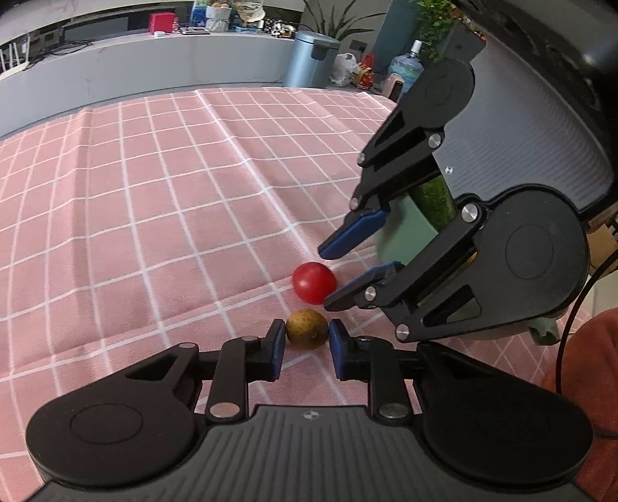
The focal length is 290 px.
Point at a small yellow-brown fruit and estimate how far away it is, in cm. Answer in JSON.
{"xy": [307, 329], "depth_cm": 15.6}
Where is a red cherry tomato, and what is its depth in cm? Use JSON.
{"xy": [314, 282], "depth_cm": 18.5}
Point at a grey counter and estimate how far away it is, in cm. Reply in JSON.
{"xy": [155, 66], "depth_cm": 107.6}
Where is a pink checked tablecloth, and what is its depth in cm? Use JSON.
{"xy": [155, 193], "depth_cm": 22.0}
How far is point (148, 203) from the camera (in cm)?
21.2
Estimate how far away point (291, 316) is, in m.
0.16
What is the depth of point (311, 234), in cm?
23.4
